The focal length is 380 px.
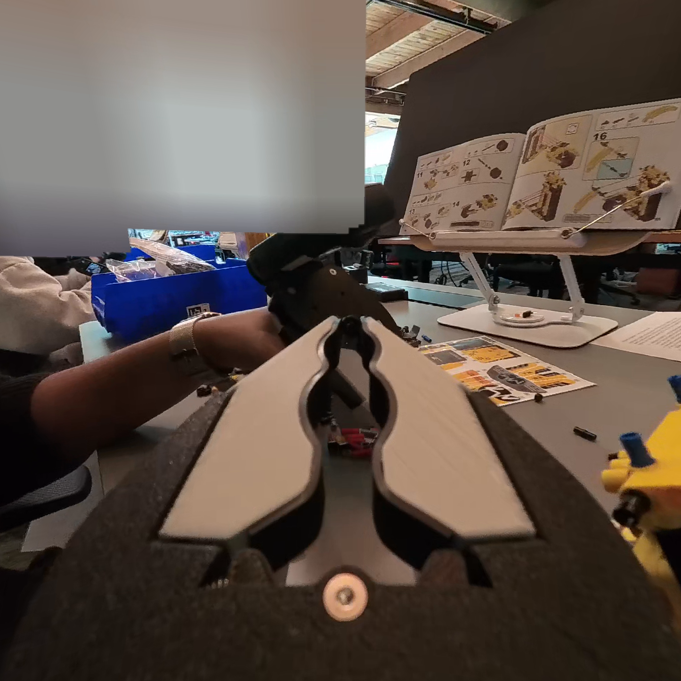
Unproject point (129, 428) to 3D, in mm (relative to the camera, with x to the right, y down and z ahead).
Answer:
(-185, 79, 339)

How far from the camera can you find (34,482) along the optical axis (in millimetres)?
317

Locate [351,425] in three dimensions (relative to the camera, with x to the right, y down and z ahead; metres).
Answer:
(0.010, 0.074, 0.324)

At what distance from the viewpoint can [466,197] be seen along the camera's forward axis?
533 millimetres

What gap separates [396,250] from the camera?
2.835m

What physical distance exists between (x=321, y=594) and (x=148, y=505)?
0.037 metres

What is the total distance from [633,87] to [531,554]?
1.727 ft

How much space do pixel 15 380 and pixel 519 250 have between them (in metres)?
0.538

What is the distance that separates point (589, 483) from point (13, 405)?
1.383 ft

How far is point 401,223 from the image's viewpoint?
2.080ft

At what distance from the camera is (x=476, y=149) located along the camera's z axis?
531mm

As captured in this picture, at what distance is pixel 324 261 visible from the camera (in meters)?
0.293

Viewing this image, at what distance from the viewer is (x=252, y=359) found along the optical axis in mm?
294

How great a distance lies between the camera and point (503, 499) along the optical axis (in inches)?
2.65

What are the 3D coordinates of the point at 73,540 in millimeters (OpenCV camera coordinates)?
(-44, 33, 63)

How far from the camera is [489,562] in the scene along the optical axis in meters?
0.058

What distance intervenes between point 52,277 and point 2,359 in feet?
0.756

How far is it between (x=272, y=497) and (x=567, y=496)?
5.5 centimetres
